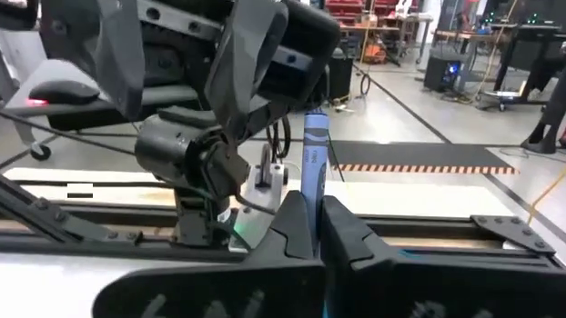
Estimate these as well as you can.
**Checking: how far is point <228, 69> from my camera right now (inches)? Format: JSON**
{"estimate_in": 5.2}

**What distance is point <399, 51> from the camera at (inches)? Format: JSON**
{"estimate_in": 195.3}

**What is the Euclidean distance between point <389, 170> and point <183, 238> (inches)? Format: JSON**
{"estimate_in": 80.0}

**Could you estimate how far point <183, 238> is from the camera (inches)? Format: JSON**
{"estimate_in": 12.1}

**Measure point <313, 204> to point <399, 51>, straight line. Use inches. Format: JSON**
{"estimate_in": 218.7}

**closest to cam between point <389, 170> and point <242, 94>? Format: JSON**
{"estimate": "point <242, 94>"}

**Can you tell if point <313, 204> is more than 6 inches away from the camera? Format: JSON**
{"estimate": false}

